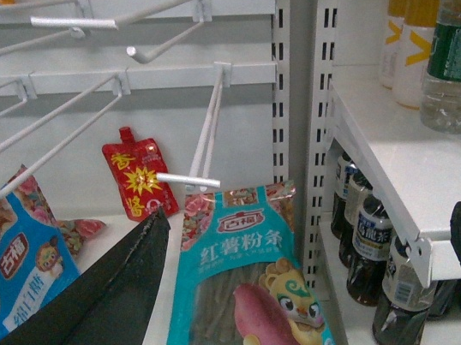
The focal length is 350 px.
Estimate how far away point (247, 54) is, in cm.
51.8
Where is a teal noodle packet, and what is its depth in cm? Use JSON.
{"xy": [243, 294], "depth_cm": 42.6}
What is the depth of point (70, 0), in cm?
42.2
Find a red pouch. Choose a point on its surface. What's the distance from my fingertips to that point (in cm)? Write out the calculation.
Where the fingertips would meet: at (308, 226), depth ~ 10.0 cm
Red pouch: at (134, 161), depth ~ 57.1 cm
Ahead = object depth - fingertip depth = 57.1 - 10.0 = 47.1 cm
Right of the fingertips ~ -24.6 cm
Down from the fingertips ~ 0.0 cm
Total distance = sqrt(ahead**2 + right**2 + down**2) = sqrt(47.1**2 + (-24.6)**2 + 0.0**2) = 53.1 cm
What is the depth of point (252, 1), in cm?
45.6
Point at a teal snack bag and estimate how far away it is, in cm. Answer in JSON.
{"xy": [38, 268], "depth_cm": 36.5}
